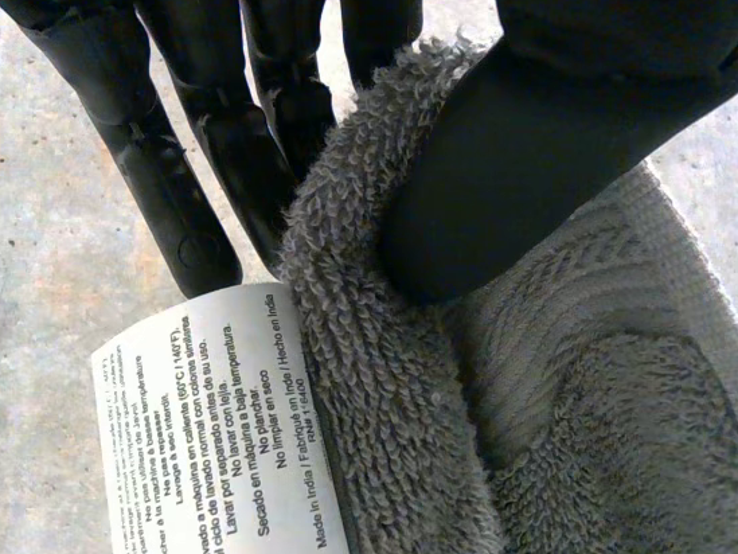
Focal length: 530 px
what depth is point column 248, row 279 at
Report lengths in cm. Just the number. Answer: 63.4
Any idea how far point column 81, row 160 is from point column 89, row 406, in cm? Just the number. Answer: 28.0
Distance of point column 89, row 406 from the lens, in cm? Just the number. Answer: 56.8
Next, the distance between point column 22, row 514 and point column 102, row 498. Report lengths in cm. Just the number. Answer: 7.8
